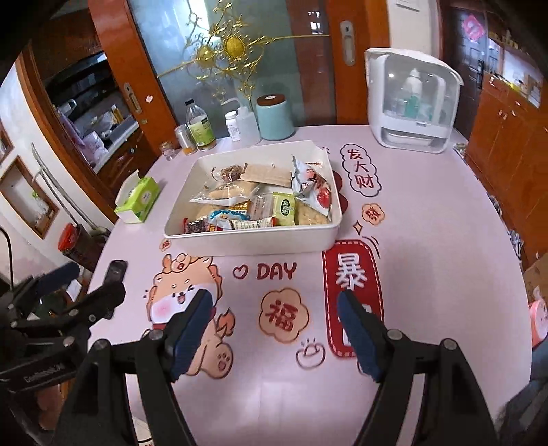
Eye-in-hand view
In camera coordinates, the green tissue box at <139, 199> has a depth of 48.9 cm.
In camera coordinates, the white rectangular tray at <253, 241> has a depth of 33.9 cm.
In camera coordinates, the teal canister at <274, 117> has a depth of 54.2 cm.
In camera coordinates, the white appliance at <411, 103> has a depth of 38.2 cm.
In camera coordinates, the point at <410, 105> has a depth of 38.8 cm.
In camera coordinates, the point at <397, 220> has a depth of 37.1 cm.
